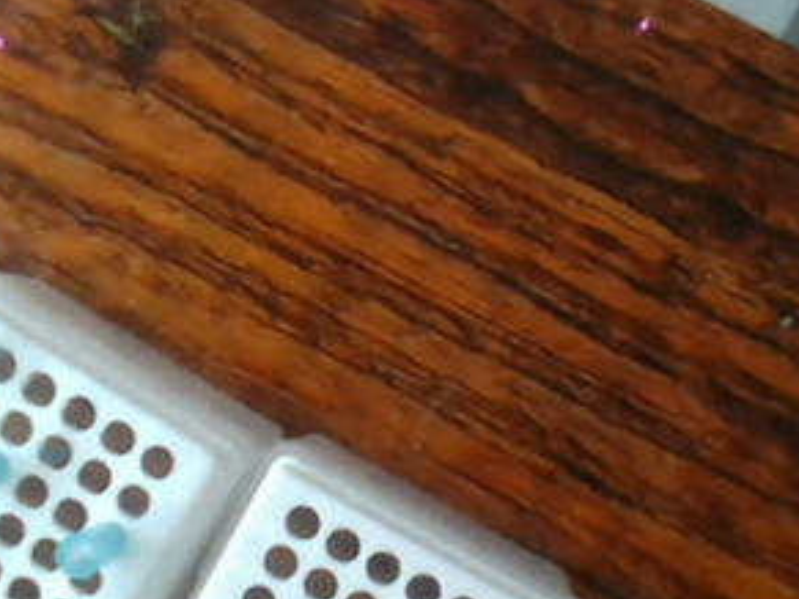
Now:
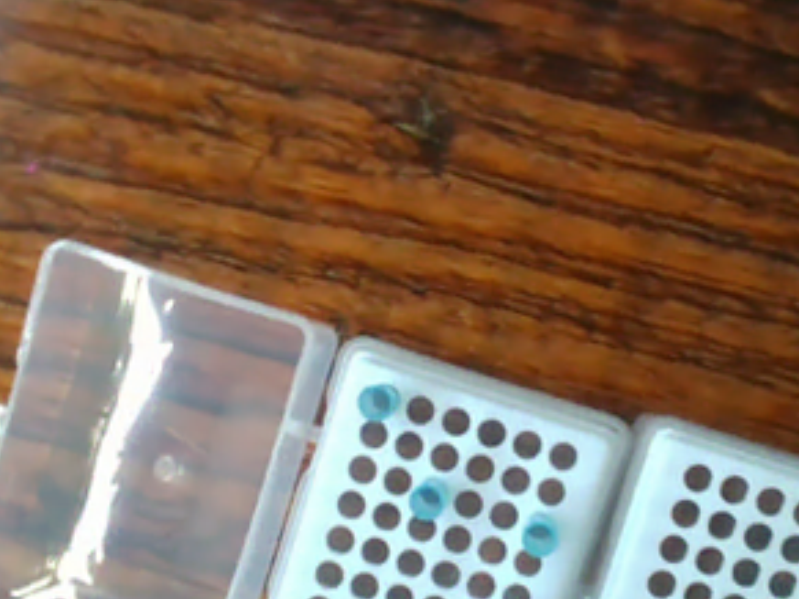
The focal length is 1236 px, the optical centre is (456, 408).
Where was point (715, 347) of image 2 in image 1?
[411, 367]
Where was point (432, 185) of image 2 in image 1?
[126, 101]
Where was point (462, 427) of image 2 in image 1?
[45, 397]
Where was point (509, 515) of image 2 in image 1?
[76, 516]
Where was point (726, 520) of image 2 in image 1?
[326, 580]
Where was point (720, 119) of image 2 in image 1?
[472, 106]
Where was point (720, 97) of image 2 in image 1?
[477, 80]
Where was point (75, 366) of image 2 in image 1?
out of view
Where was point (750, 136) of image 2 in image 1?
[503, 133]
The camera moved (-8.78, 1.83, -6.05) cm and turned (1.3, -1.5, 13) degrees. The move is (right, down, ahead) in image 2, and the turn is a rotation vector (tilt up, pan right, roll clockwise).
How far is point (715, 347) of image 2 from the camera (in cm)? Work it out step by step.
Same point in image 1: (411, 367)
Lens distortion: small
Corrected for the turn = (411, 367) rotated by (-1.3, 1.5, -13) degrees = (438, 402)
Shift in x = 438 − 715 = -277 px
Pixels from centre = 438 − 456 = -18 px
Depth = (focal length × move right − pixels from centre × move ahead) / shift = (1236 × (-8.78) − (-18) × (-6.05)) / (-277) = (-10852.08 − 108.9) / (-277) = -10960.98 / (-277) = 39.6 cm
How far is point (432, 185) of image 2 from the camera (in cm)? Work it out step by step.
Same point in image 1: (126, 101)
Lens distortion: small
Corrected for the turn = (126, 101) rotated by (-1.3, 1.5, -13) degrees = (105, 210)
Shift in x = 105 − 432 = -327 px
Pixels from centre = 105 − 456 = -351 px
Depth = (focal length × move right − pixels from centre × move ahead) / shift = (1236 × (-8.78) − (-351) × (-6.05)) / (-327) = (-10852.08 − 2123.55) / (-327) = -12975.63 / (-327) = 39.7 cm
